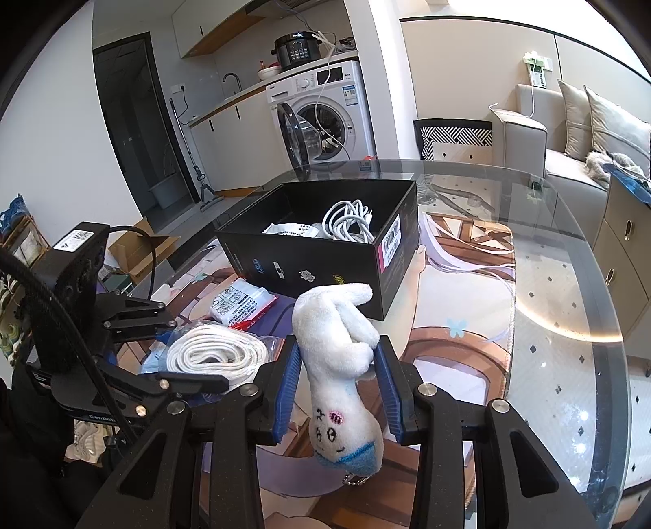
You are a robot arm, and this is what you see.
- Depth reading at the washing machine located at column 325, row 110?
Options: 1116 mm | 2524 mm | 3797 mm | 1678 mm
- 1116 mm
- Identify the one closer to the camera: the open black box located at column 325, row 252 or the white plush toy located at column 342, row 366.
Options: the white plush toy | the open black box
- the white plush toy
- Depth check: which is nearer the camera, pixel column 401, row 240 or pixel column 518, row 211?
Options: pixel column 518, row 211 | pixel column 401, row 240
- pixel column 401, row 240
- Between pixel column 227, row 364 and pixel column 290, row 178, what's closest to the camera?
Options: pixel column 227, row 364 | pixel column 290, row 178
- pixel column 227, row 364
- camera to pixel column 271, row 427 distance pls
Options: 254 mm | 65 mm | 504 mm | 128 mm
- 65 mm
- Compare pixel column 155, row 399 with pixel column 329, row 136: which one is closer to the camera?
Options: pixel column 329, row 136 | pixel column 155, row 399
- pixel column 155, row 399
